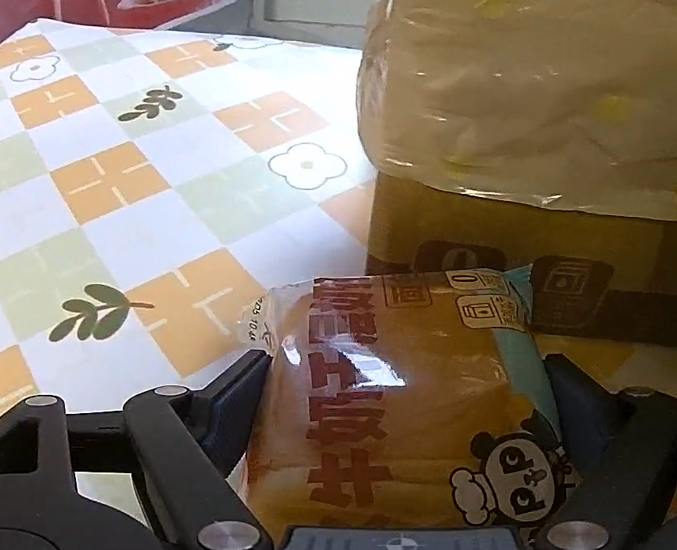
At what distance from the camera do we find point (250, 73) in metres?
0.399

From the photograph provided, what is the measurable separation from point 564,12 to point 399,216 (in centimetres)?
9.5

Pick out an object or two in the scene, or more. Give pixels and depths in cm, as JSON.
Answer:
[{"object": "checked flower tablecloth", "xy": [43, 195], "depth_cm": 30.1}, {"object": "wrapped bread pack", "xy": [389, 400], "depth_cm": 12.9}, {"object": "taped cardboard box", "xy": [636, 19], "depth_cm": 14.0}]

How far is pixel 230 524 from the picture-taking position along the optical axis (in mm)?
68

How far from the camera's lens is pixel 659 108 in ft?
0.519

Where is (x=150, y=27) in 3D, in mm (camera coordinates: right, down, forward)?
(-397, -492, 1090)

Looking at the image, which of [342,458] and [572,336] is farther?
[572,336]

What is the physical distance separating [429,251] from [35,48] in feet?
1.285

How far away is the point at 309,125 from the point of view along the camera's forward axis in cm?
35.7

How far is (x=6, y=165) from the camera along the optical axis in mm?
317

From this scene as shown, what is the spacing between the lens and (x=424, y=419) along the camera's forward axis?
126 millimetres

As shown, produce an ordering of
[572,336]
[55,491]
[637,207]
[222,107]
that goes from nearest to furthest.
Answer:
1. [55,491]
2. [637,207]
3. [572,336]
4. [222,107]

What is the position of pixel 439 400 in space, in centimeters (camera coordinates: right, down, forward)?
(2.2, 2.8, 12.8)

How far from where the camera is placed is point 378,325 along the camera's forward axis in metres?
0.145

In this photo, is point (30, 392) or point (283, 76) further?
point (283, 76)

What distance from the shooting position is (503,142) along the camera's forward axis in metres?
0.179

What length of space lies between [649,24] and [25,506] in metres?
0.180

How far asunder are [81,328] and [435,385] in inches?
6.99
